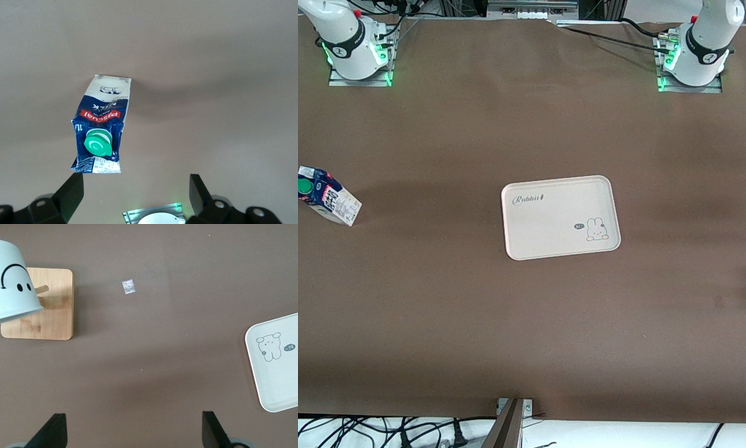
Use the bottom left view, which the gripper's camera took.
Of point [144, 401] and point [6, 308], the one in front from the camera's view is point [6, 308].
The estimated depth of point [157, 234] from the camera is 20.3 inches.
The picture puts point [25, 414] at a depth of 21.8 inches.
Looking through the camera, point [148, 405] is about 21.8 inches away.
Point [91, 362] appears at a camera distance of 21.4 inches.
